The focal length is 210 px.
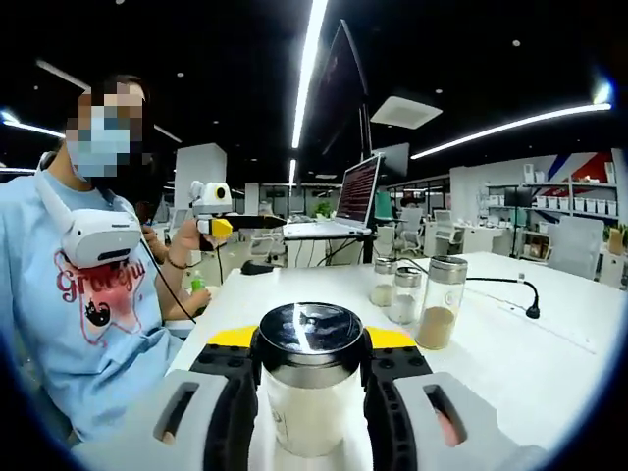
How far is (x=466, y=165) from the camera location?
13.144 feet

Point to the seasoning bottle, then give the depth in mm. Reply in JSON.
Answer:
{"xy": [310, 392], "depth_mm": 78}

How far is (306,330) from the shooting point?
9.3 centimetres

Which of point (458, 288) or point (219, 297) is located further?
point (219, 297)

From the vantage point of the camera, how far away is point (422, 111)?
2.442 m

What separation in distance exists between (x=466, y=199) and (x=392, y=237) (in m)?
3.744

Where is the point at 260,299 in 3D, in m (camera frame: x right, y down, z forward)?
(-0.111, 0.139, 0.420)

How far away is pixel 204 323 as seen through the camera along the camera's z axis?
0.298 m

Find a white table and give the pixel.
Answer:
(510, 353)

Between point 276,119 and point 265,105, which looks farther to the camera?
point 276,119

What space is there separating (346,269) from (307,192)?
4809mm

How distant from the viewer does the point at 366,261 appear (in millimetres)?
825

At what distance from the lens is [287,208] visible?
213.27 inches

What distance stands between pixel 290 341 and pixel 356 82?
2.083 feet

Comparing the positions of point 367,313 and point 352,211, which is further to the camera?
point 352,211

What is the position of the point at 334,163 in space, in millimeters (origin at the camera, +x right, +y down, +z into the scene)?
(568, -1864, 5156)

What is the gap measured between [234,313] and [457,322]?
412 millimetres

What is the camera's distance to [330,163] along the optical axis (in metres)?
5.171

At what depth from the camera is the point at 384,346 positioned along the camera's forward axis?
0.260 feet
